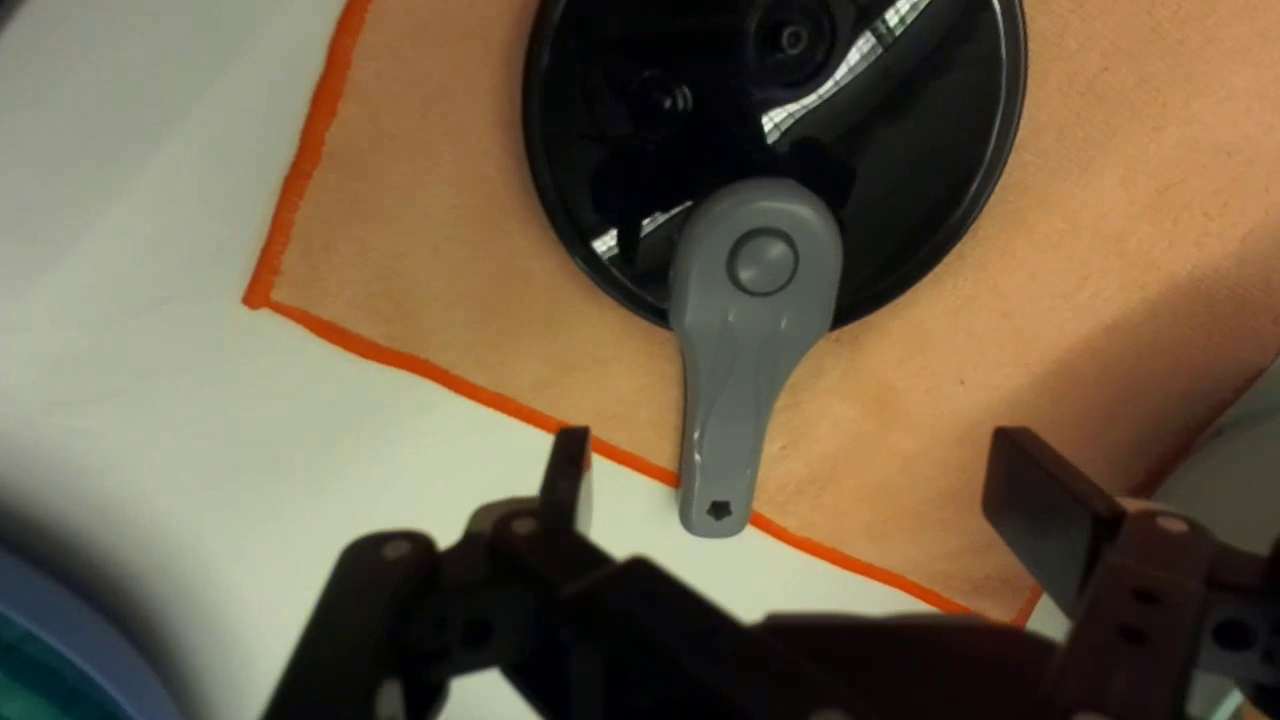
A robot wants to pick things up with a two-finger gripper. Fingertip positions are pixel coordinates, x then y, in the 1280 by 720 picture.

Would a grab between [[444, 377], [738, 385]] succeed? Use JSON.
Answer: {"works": false, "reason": "slips"}

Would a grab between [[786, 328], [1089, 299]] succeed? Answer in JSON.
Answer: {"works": false, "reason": "finger_hits_object"}

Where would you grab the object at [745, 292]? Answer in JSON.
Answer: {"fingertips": [[629, 304], [870, 308]]}

